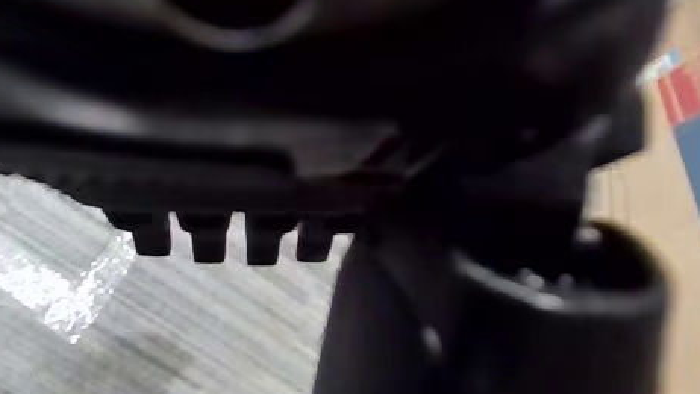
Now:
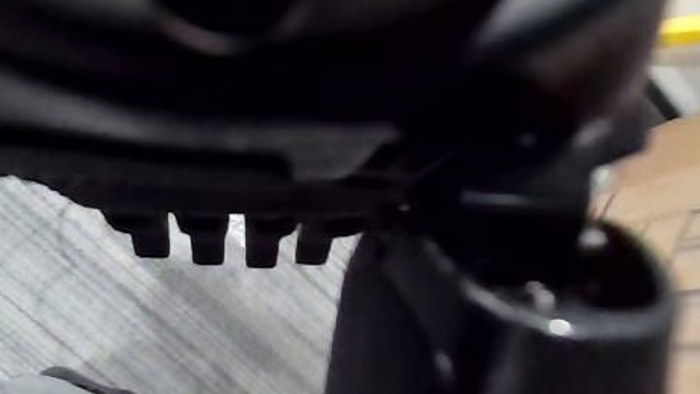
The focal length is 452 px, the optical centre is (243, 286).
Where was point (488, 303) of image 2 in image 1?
on the gripper
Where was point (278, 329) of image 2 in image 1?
out of view
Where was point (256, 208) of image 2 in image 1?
on the gripper
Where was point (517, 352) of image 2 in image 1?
on the gripper
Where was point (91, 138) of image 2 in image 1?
on the gripper
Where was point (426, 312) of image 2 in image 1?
on the gripper
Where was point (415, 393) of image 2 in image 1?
on the gripper
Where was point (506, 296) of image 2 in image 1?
on the gripper
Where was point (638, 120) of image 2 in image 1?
on the gripper
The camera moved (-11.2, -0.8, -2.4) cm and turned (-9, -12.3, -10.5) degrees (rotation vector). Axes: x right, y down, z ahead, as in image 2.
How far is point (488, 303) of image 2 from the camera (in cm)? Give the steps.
Same point in image 1: it moves with the camera, so can't triangulate
Depth by eye ≈ 4.5 cm
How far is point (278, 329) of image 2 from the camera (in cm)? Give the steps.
Same point in image 1: out of view, so can't triangulate
Depth by eye ≈ 66.1 cm
